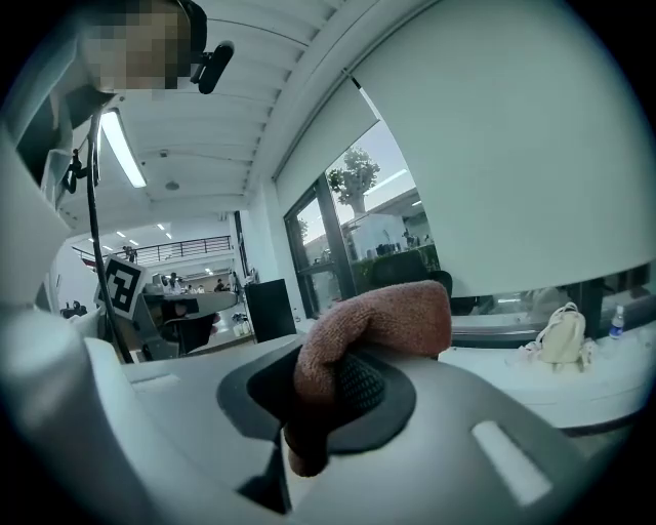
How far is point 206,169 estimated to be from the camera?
1.863 meters

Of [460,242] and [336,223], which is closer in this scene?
[460,242]

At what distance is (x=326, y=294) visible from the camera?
1.951 meters

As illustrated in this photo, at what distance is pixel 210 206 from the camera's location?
100.54 inches

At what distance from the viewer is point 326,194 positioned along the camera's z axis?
1433 millimetres

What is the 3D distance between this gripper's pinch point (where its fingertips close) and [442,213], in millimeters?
864

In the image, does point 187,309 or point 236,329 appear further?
point 236,329

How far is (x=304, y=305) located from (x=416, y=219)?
184.3 centimetres

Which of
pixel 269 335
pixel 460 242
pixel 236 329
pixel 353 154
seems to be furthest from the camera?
pixel 236 329

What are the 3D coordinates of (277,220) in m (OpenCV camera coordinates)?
(-0.704, -0.559, 2.185)

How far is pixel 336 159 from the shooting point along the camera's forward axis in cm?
118.8

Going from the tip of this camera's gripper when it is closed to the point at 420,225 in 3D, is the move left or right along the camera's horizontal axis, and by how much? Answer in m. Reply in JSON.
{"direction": "right", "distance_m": 0.562}

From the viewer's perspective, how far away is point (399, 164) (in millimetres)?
808

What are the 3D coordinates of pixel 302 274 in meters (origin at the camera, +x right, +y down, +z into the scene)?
(-0.311, 0.214, 2.132)

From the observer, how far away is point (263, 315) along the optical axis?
134.4 centimetres

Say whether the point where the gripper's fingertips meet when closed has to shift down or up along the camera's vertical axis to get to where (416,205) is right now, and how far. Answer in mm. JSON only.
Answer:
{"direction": "up", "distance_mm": 363}

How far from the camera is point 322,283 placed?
1968mm

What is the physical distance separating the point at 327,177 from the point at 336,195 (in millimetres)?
214

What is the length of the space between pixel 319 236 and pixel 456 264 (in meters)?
1.342

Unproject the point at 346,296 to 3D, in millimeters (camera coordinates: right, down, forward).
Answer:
(203, 353, 1408)

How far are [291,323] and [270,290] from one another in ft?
1.323

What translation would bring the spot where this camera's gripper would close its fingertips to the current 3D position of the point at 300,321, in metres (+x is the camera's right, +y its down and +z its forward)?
(-0.338, 0.833, 1.984)

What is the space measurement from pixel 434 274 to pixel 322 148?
4.571ft

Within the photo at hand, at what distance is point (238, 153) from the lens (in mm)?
1831

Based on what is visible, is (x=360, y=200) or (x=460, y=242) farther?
(x=360, y=200)

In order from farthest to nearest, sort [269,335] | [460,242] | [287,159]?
[287,159] > [269,335] > [460,242]

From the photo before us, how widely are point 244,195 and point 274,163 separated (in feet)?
4.209
